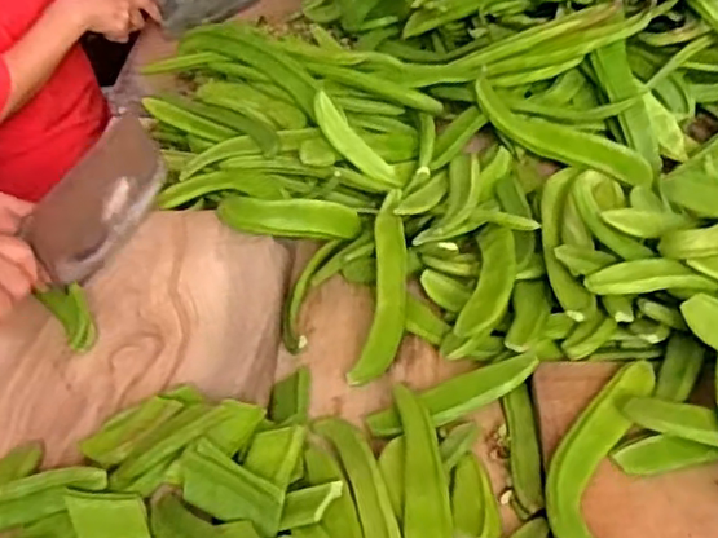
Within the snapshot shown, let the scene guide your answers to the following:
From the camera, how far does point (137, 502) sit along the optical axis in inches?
20.94

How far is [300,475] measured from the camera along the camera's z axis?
1.960 feet

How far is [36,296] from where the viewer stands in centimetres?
71.6

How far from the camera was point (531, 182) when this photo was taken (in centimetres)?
88.5

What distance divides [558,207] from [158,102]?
44.1cm

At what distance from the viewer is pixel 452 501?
58.8 centimetres

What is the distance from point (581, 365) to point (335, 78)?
1.394 feet

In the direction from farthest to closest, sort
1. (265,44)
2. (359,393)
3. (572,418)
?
(265,44), (359,393), (572,418)

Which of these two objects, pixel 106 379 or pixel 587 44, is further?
pixel 587 44

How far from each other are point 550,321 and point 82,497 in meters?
0.394

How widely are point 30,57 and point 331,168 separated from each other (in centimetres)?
48.4

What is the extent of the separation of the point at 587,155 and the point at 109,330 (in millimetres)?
517

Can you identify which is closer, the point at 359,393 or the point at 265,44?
the point at 359,393

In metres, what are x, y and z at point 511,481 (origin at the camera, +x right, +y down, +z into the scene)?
(0.115, 0.160, 0.598)

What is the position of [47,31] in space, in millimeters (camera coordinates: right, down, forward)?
(-392, -299, 1035)

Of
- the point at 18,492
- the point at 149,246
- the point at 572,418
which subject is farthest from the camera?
the point at 149,246

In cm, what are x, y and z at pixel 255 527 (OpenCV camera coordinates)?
(-6.8, 16.9, 52.5)

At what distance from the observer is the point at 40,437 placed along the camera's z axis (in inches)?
24.11

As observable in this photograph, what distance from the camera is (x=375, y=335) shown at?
0.712m

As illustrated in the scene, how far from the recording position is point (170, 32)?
45.44 inches

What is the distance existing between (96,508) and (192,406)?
97mm

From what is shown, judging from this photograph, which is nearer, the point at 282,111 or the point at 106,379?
the point at 106,379

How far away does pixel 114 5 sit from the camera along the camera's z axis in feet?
3.505
